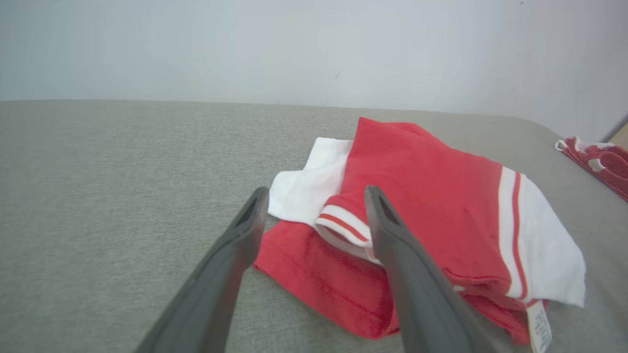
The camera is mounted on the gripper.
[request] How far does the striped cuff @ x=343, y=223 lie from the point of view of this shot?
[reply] 14.4 centimetres
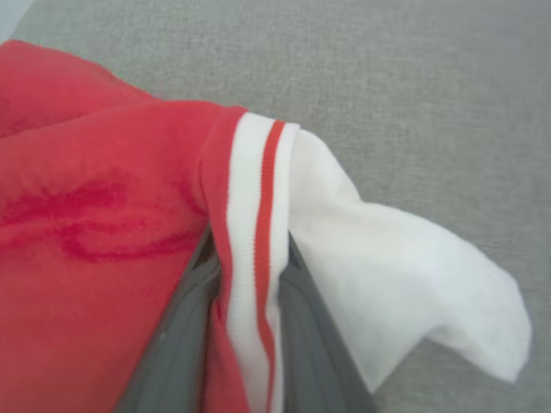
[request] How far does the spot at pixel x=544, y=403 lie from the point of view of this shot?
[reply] 11.3 centimetres
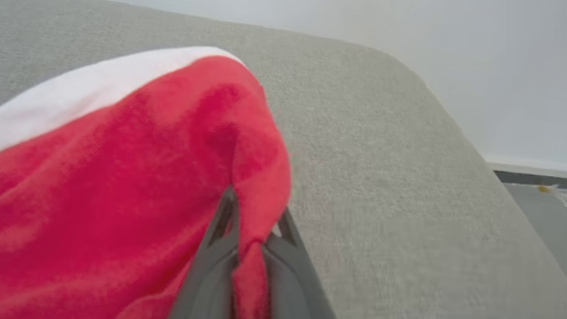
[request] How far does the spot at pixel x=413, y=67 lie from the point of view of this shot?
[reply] 61.8 centimetres
